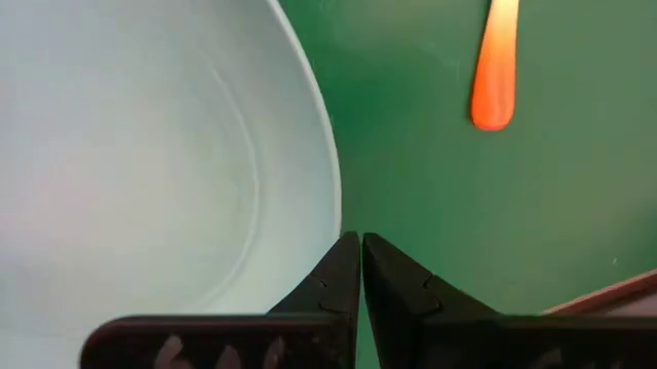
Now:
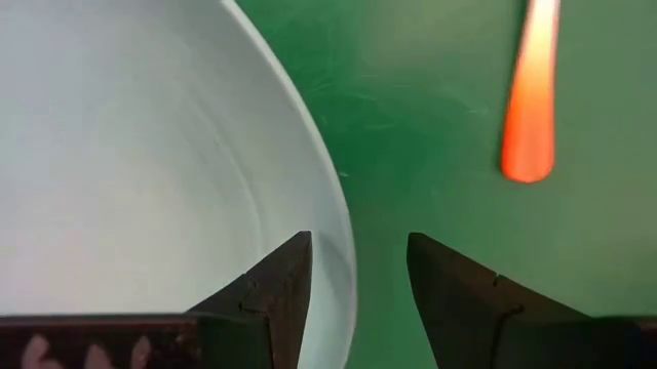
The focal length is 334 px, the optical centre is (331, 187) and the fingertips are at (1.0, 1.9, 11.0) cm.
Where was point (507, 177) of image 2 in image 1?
[475, 125]
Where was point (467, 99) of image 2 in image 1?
[443, 54]
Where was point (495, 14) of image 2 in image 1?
out of view
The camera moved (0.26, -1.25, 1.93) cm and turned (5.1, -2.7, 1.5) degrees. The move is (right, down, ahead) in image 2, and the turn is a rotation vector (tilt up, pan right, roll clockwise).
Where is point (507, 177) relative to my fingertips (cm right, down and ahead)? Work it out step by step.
Match in image 1: (475, 125)
Lens distortion: small
With the camera's turn undone = (475, 125) rotated by (-5.1, 2.7, -1.5) degrees = (491, 150)
Disparity in y = 150 - 177 = -27 px
Pixels from centre = 150 - 187 = -37 px
Depth = (focal length * move down - pixels from centre * move ahead) / disparity = (334 * (-1.25) - (-37) * 1.93) / (-27) = (-417.5 - (-71.41)) / (-27) = -346.09 / (-27) = 12.8 cm
Right of the camera = (x - centre x) * depth / focal length = (507 - 331) * 12.8 / 334 = 6.7 cm
Down from the camera = (y - centre y) * depth / focal length = (177 - 187) * 12.8 / 334 = -0.4 cm
Offset = (right, down, depth) - fingertips = (6.7, -0.4, 12.8) - (1.0, 1.9, 11.0) = (5.7, -2.3, 1.8) cm
Between the fingers? no
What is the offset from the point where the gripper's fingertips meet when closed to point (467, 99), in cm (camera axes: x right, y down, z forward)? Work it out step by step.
Match in image 1: (443, 54)
Lens distortion: small, but there's too little parallax to triangulate reliably
Depth by eye ≈ 11.5 cm
Right of the camera = (x - centre x) * depth / focal length = (467 - 331) * 11.5 / 334 = 4.7 cm
Down from the camera = (y - centre y) * depth / focal length = (99 - 187) * 11.5 / 334 = -3.0 cm
Offset = (right, down, depth) - fingertips = (4.7, -3.0, 11.5) - (1.0, 1.9, 11.0) = (3.7, -4.9, 0.5) cm
Between the fingers? no
